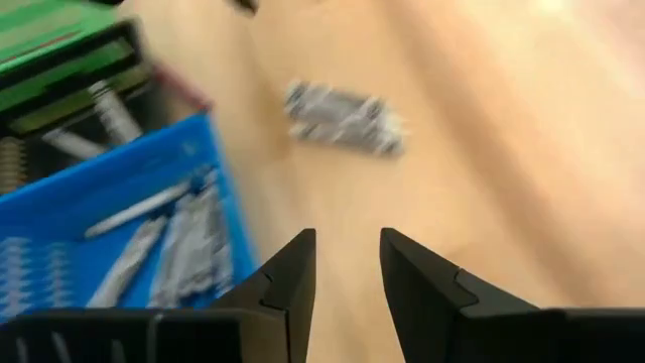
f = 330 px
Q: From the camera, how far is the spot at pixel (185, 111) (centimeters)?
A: 27.1cm, roughly.
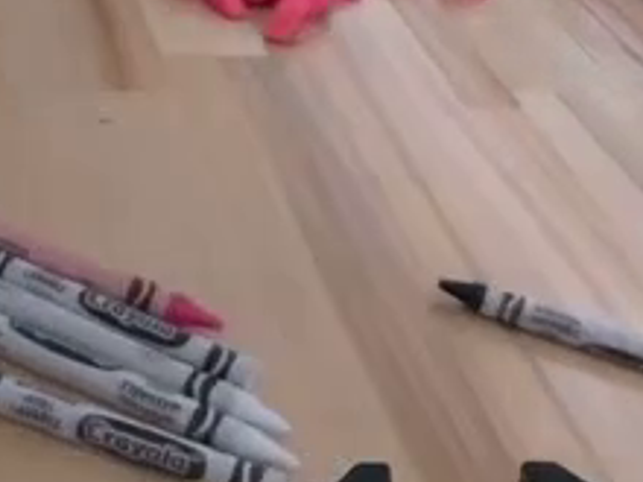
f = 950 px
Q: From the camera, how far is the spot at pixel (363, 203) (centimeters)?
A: 30.2cm, roughly.
